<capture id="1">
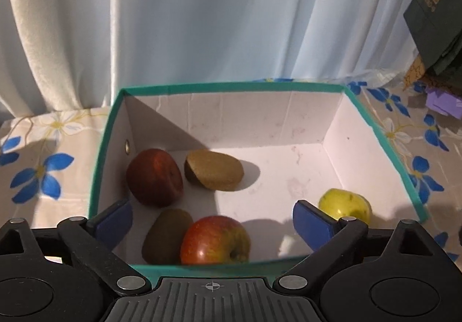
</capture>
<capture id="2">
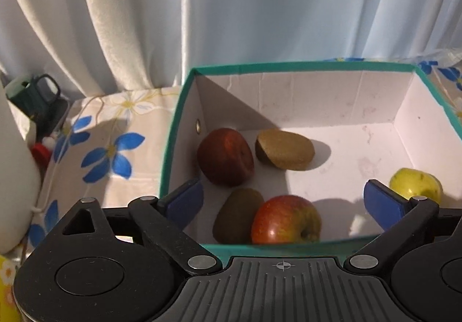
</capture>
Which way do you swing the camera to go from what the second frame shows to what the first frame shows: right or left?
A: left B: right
B
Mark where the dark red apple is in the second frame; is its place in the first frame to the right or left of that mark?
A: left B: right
A
